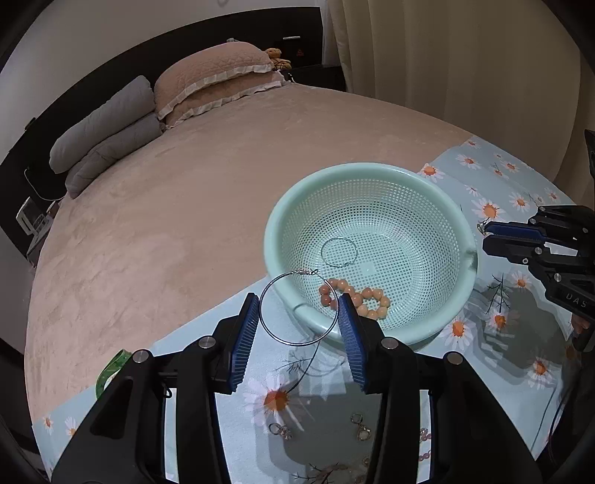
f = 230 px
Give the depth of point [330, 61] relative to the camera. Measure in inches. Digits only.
52.1
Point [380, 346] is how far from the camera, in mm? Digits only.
74
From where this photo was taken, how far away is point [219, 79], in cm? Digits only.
87.3
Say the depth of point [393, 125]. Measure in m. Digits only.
0.517
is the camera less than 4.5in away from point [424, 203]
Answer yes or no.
no
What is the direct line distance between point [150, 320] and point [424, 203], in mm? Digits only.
374
